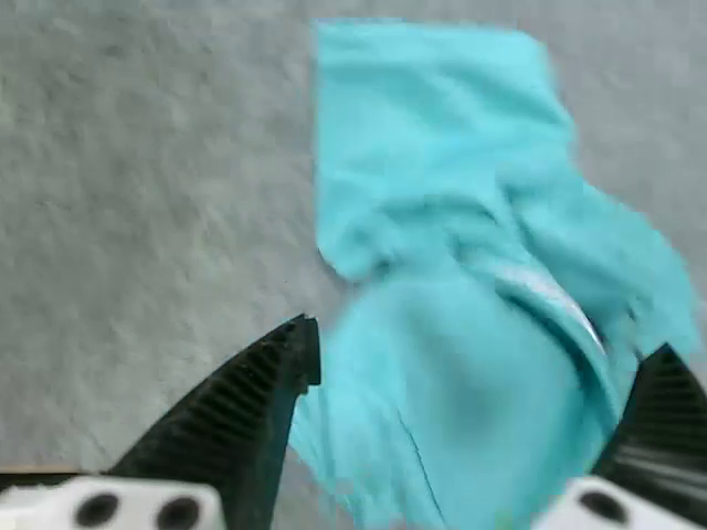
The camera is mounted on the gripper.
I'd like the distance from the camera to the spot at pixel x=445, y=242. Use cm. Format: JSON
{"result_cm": 21.9}
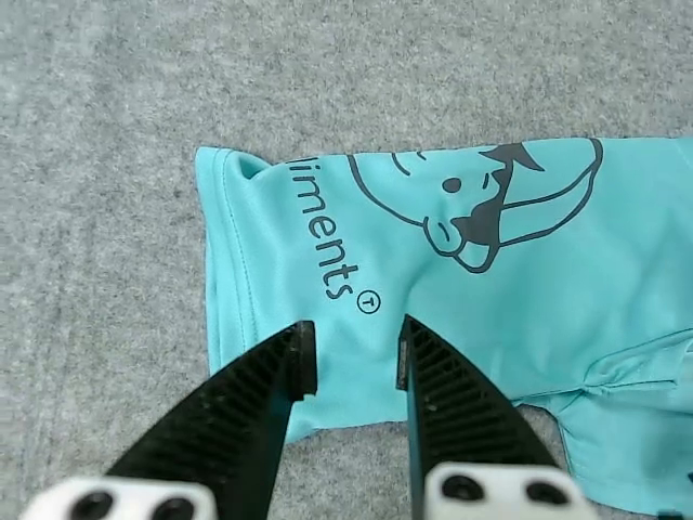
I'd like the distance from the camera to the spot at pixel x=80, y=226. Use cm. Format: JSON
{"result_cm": 24.1}
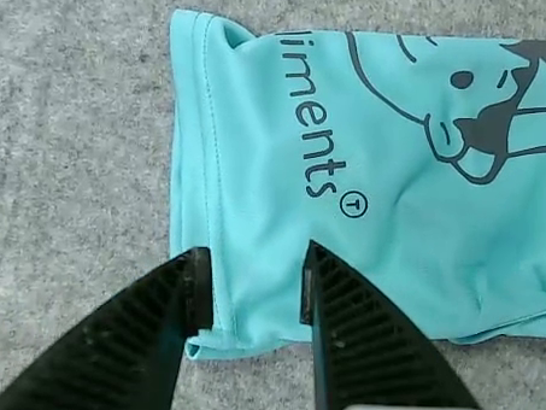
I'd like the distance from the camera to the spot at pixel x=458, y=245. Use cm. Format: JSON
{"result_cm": 24.2}
